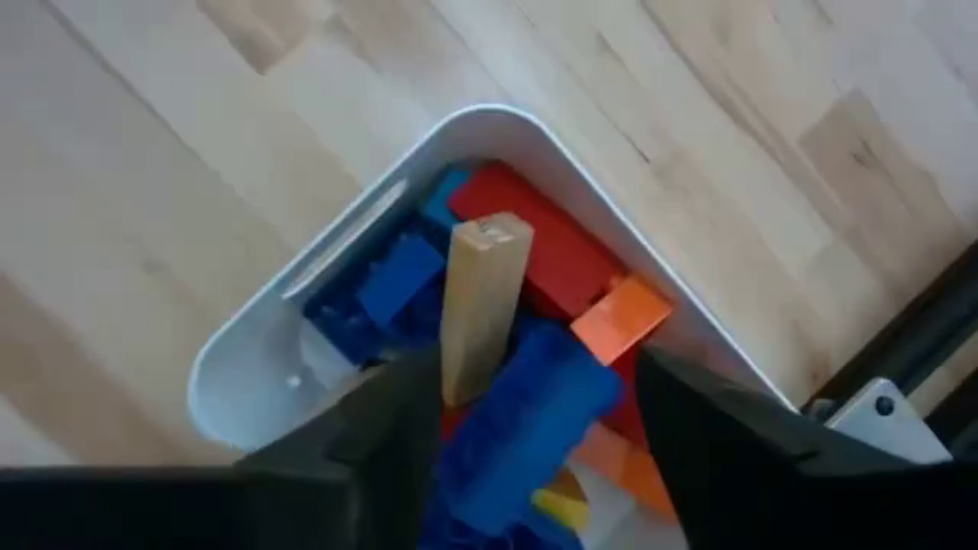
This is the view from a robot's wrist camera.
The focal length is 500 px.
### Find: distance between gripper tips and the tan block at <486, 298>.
0.049 metres

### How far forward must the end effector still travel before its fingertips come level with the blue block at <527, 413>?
0.037 metres

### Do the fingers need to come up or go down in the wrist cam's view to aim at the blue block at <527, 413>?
down

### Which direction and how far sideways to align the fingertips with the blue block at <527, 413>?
0.001 metres left

